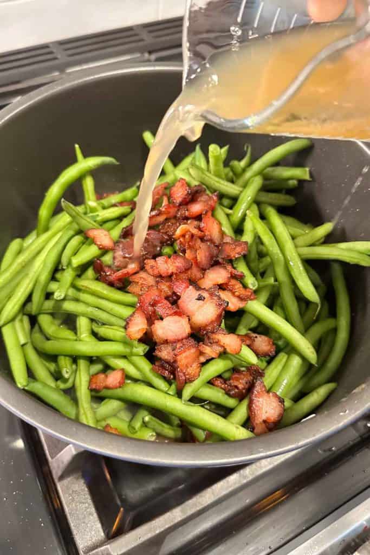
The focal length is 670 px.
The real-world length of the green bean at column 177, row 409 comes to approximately 3.9 in.
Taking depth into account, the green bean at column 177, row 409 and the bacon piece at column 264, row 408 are 2.1 in apart.
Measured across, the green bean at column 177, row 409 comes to 0.4 in.
